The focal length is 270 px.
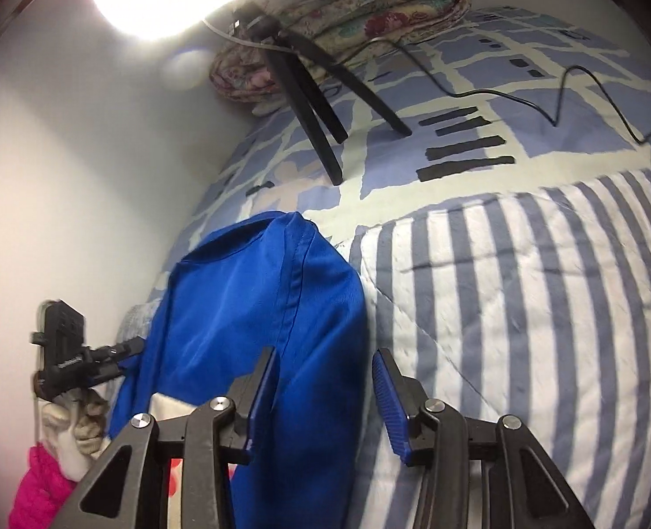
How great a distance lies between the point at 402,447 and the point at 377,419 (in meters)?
0.043

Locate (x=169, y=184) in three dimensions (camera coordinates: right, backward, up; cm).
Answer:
(-36.1, -53.7, 19.2)

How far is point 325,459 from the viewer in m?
0.086

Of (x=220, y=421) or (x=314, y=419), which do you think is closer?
(x=220, y=421)

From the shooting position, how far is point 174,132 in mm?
548

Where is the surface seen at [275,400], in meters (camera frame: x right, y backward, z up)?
(-0.020, -0.097, -0.054)

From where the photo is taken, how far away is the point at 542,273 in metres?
0.093

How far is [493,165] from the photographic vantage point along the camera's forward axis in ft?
0.513

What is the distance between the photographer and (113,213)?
1.392 ft

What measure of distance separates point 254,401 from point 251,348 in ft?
0.247

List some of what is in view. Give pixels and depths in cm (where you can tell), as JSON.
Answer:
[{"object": "quilt", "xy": [517, 284], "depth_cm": 9.8}, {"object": "black tripod", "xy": [314, 107]}, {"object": "jacket", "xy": [247, 292], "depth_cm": 17.8}]

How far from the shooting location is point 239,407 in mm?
74

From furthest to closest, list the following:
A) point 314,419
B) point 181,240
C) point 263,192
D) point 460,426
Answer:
point 181,240, point 263,192, point 314,419, point 460,426

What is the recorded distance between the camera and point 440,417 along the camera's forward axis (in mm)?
67

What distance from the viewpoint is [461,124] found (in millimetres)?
203

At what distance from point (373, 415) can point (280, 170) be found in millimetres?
322

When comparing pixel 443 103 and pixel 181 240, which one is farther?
pixel 181 240

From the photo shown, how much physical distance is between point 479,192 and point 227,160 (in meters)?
0.683
